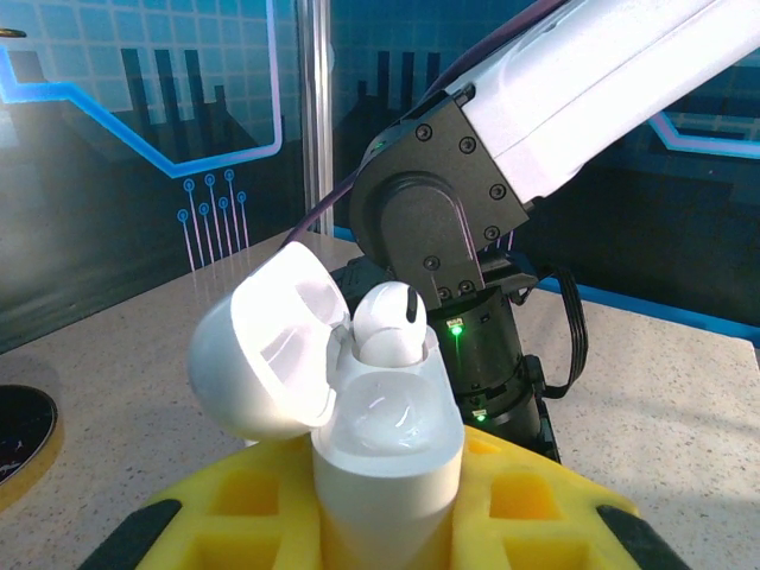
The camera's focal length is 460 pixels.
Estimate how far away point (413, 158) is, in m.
0.178
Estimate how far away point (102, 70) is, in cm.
51.3
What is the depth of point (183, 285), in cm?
64.4
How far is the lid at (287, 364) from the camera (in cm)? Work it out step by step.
True size ≈ 2.1 cm
Endpoints: (227, 297), (331, 413)
Size in the image = sqrt((331 - 227)^2 + (413 - 297)^2) = 156 px
Depth = focal length * true size / size in the image = 460 * 2.1 / 156 = 6.2 cm
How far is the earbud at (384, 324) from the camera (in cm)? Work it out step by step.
True size ≈ 1.5 cm
Endpoints: (353, 324), (426, 324)
Size in the image = 426 - 353 = 73 px
Depth = focal length * true size / size in the image = 460 * 1.5 / 73 = 9.5 cm
